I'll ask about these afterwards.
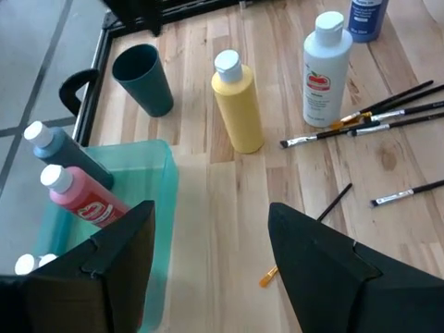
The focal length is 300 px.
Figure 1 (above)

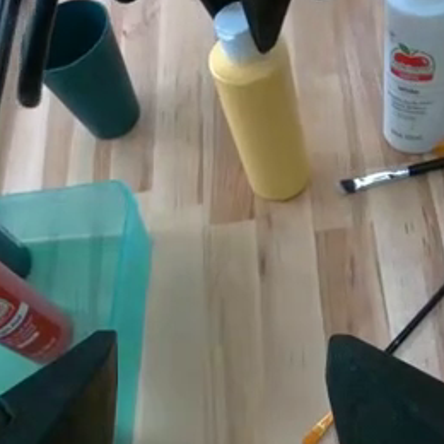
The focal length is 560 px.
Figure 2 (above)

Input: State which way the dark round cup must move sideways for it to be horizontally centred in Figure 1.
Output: Right.
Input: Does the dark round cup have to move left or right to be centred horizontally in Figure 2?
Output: Right.
